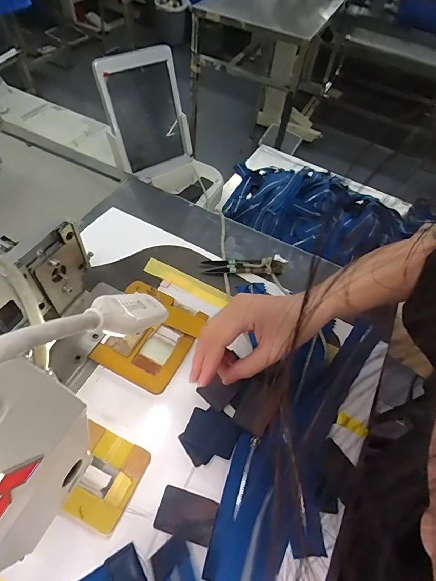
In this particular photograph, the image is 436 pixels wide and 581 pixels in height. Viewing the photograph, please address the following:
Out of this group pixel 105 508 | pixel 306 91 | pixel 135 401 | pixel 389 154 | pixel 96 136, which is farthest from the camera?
pixel 306 91

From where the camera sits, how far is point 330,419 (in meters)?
0.36

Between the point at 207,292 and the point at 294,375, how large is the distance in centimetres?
15.0

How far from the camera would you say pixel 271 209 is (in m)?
0.82

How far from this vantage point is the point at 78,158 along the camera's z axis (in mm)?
596

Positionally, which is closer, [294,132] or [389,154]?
[389,154]

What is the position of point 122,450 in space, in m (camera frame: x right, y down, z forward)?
(-0.092, 0.155, 0.328)

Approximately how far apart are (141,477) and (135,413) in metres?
0.06

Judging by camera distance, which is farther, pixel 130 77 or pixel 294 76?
pixel 294 76

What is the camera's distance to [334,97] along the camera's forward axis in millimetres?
2479

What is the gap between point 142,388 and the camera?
14.38 inches

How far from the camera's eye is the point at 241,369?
307 millimetres

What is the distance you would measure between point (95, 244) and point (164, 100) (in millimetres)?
335

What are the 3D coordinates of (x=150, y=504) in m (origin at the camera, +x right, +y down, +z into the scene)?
(-0.062, 0.195, 0.307)

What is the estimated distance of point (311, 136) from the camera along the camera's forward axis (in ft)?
6.79

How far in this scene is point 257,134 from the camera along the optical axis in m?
2.27

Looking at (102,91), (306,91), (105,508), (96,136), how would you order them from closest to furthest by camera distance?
(105,508) → (102,91) → (96,136) → (306,91)

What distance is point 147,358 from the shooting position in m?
0.38

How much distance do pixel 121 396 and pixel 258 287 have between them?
0.703 ft

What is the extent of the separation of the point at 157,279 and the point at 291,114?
222.2 centimetres

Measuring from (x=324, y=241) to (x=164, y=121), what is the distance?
17.66 inches

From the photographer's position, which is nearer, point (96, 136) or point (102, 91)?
point (102, 91)

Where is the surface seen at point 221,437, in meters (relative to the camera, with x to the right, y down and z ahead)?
(0.003, 0.149, 0.342)
